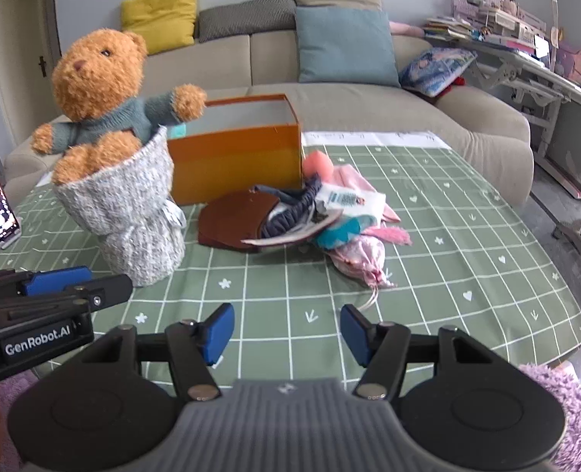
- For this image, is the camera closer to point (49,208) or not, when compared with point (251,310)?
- Nope
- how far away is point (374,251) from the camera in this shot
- 30 cm
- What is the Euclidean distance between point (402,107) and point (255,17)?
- 84 cm
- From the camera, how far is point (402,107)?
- 81 cm
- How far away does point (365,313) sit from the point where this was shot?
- 28 cm
